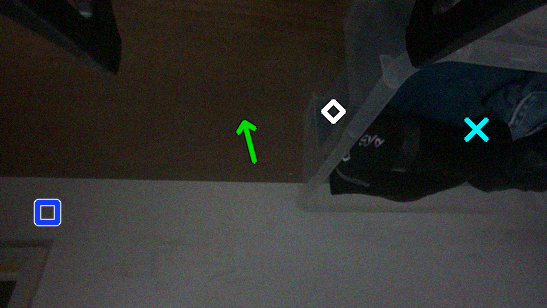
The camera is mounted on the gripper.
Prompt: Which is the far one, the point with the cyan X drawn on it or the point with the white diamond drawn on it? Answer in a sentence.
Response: Of the point with the cyan X drawn on it and the point with the white diamond drawn on it, the one sitting further away is the point with the white diamond drawn on it.

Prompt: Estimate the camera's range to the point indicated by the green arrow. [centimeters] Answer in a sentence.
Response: The depth of the point indicated by the green arrow is 43.3 centimetres.

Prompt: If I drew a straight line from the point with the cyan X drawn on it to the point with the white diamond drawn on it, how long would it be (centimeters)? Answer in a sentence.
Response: The 3D distance between the point with the cyan X drawn on it and the point with the white diamond drawn on it comes to 13.1 centimetres.

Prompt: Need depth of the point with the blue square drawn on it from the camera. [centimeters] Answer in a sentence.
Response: The point with the blue square drawn on it is at a depth of 56.0 centimetres.

